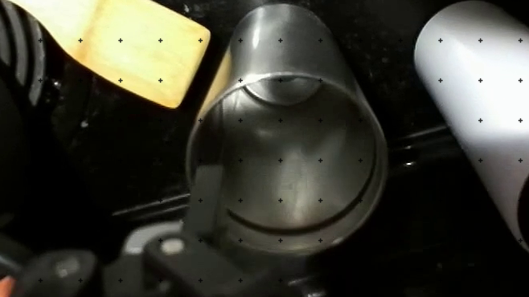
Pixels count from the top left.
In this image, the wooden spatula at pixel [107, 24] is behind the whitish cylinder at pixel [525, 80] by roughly 0.10m.
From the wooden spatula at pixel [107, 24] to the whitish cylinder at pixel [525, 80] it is 0.24m.
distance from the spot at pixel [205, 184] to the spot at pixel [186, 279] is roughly 0.04m
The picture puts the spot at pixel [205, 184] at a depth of 0.14m.
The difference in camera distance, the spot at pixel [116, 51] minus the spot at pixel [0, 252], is 0.09m.
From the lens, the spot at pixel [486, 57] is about 0.30m away.
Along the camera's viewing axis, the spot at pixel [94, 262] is 0.11m out.
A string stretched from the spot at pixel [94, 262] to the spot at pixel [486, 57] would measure 0.24m.
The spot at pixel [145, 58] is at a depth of 0.37m.
